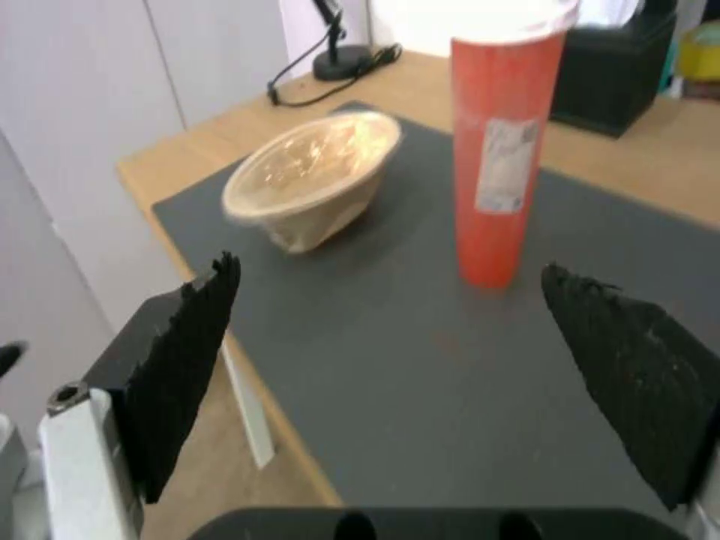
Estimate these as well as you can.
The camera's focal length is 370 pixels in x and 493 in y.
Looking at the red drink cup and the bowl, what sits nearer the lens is the red drink cup.
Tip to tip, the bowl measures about 0.20 m.
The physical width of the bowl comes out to 0.13 m.
